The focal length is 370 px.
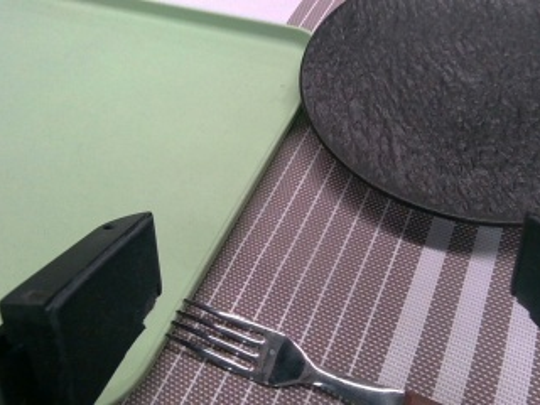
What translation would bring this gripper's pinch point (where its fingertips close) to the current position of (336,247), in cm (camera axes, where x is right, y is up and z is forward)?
(1.7, -1.5, 8.0)

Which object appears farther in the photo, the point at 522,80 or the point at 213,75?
the point at 213,75

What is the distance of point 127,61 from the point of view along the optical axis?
11.65 inches

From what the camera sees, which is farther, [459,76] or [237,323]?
[459,76]

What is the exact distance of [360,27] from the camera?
0.811 ft

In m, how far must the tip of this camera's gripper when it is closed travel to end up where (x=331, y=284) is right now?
0.079

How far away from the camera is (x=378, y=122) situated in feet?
0.690

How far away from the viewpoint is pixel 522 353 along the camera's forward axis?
151 mm

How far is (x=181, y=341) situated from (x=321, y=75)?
172mm

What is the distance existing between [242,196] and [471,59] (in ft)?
0.564

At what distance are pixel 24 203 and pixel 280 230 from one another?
0.545 feet

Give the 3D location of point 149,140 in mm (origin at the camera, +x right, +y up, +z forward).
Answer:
(-80, 41, 251)

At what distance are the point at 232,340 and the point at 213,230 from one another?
0.061m

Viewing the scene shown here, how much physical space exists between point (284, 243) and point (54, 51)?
10.54 inches

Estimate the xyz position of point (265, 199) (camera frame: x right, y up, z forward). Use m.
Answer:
(-0.002, 0.001, 0.213)

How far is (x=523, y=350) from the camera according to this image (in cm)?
15.2

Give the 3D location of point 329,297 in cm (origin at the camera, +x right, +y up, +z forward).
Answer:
(3.0, -4.7, 17.9)

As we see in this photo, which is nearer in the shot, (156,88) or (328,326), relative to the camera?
(328,326)

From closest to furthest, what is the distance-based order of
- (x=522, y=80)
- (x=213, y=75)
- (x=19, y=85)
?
(x=522, y=80)
(x=213, y=75)
(x=19, y=85)

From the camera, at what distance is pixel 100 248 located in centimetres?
7.5

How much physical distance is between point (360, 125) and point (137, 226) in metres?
0.157

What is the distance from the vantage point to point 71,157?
0.255 metres

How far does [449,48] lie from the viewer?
9.21 inches

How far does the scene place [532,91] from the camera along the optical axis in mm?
206

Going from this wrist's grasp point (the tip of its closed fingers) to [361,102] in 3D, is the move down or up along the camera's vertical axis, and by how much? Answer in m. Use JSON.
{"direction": "up", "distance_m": 0.070}

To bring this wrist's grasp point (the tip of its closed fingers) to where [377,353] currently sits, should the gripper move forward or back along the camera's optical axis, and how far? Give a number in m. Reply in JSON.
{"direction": "forward", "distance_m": 0.051}

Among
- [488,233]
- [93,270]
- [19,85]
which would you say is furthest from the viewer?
[19,85]
